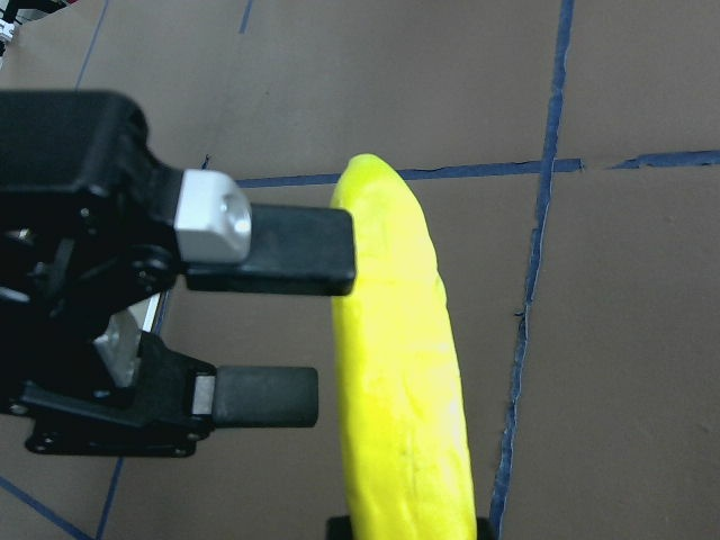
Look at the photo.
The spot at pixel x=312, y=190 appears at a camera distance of 50.6 cm.
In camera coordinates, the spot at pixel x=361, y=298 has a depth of 14.5 cm.
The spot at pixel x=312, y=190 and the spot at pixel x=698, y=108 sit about 31.7 cm from each other.
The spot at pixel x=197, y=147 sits 63.1 cm from the camera.
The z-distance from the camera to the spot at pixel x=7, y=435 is 68.2 cm.
